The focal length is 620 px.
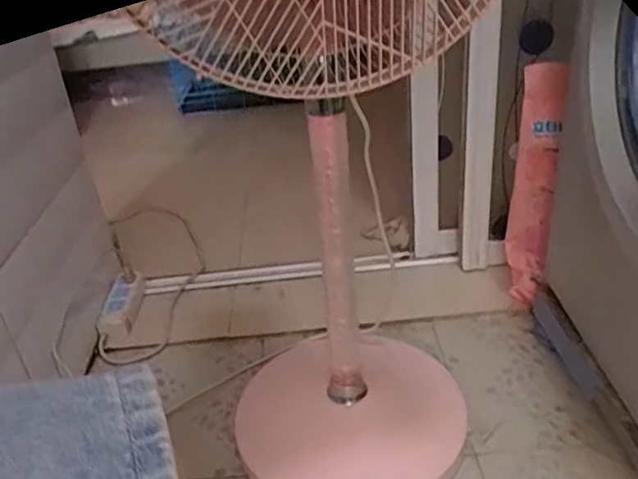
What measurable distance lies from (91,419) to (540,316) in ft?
2.94

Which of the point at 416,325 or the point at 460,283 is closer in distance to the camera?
the point at 416,325

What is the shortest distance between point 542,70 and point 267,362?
0.62 metres

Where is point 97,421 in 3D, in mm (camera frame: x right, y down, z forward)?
(-90, 74, 252)

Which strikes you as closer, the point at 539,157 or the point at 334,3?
the point at 334,3

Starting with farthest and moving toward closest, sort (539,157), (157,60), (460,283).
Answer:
(157,60), (460,283), (539,157)

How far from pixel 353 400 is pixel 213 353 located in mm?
305

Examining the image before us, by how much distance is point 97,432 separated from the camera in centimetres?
24.9

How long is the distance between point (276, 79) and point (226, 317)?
717 mm

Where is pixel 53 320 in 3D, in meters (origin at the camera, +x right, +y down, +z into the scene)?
(-0.510, 0.155, 1.189)

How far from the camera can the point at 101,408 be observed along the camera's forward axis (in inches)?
10.12

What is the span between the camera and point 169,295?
3.869 feet

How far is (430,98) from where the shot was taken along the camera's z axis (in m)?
1.12

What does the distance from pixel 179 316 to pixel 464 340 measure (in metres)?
0.52

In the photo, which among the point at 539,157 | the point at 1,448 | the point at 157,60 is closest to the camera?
the point at 1,448

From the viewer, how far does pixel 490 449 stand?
85.4 centimetres

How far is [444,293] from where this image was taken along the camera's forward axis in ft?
4.04

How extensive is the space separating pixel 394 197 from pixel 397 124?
0.16 m

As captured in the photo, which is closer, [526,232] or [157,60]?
[526,232]

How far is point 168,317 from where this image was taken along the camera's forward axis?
45.20 inches

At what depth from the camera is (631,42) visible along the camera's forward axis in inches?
26.85

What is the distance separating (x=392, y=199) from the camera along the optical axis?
50.14 inches

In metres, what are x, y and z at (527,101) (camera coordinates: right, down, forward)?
(0.320, -0.212, 0.947)
